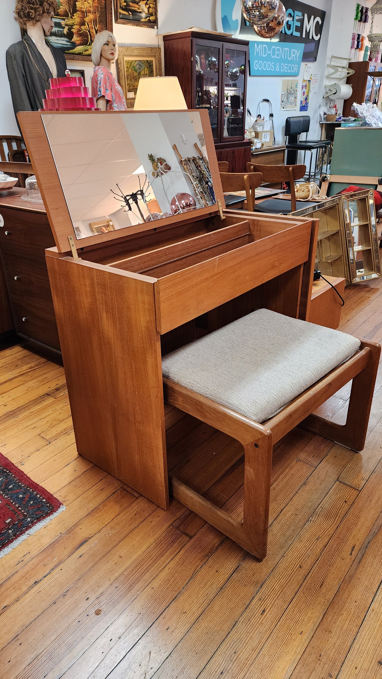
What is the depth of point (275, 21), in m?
3.371
